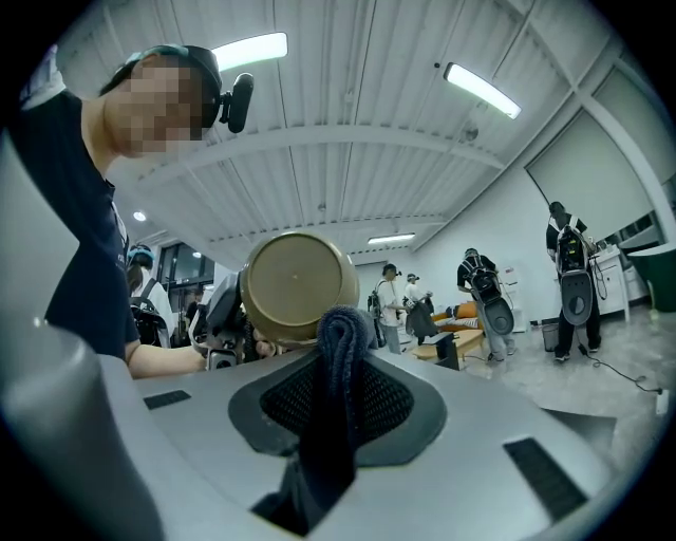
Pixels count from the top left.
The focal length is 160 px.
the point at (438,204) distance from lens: 312 centimetres
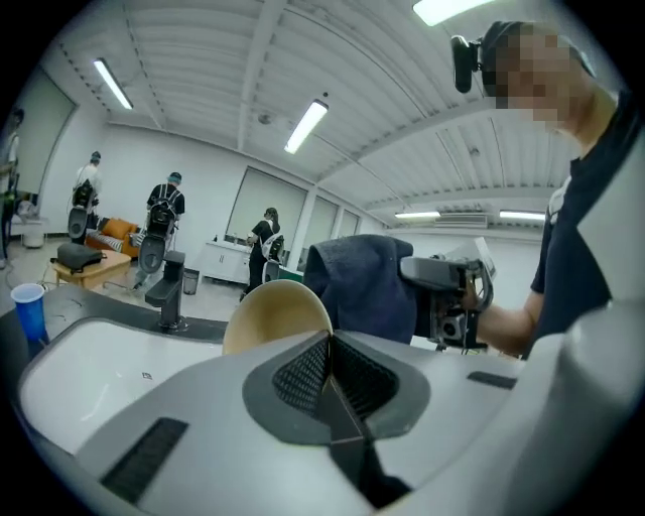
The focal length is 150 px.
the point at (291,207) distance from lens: 368 centimetres
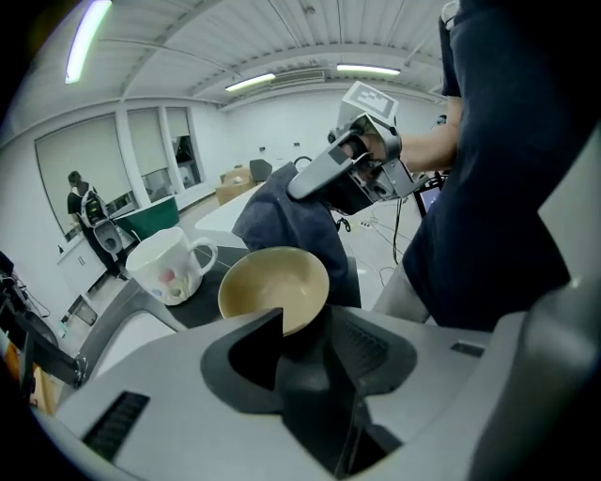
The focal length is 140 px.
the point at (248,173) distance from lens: 289 centimetres
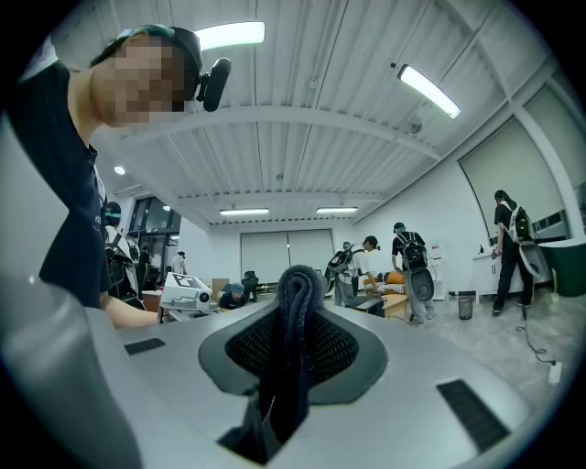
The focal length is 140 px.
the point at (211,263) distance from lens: 441 centimetres
